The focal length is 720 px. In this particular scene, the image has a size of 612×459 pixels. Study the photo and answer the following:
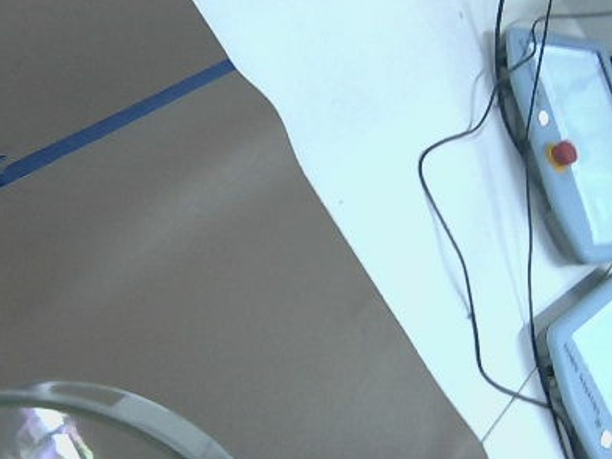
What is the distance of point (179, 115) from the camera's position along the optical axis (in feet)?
1.64

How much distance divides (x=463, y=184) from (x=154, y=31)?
40.0cm

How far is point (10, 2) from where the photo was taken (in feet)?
1.50

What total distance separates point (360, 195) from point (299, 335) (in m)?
0.24

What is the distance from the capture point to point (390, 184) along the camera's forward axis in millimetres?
732

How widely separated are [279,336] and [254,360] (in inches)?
1.02

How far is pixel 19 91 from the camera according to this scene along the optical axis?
0.44 meters

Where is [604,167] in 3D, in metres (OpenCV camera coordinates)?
(0.365, -0.076, 0.925)

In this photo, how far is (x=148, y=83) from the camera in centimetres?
49.7

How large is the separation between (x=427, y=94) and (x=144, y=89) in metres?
0.39

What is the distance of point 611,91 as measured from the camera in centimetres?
97.3

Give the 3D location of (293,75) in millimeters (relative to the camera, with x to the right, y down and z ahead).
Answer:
(-13, -148, 703)

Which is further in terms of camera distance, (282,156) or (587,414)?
(587,414)

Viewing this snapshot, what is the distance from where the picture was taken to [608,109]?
0.96m

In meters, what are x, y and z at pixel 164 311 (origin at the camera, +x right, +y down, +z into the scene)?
(-0.088, 0.051, 0.443)

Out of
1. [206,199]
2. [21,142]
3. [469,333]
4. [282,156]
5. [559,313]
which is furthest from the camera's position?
[559,313]

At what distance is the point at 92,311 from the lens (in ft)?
1.37

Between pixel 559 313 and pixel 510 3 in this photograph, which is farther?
pixel 510 3

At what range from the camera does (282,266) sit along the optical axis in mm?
504

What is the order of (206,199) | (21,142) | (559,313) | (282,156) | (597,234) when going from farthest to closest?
(597,234) > (559,313) > (282,156) > (206,199) > (21,142)

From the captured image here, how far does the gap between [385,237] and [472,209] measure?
0.444 feet

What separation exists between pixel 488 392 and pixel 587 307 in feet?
0.65

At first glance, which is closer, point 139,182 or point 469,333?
point 139,182
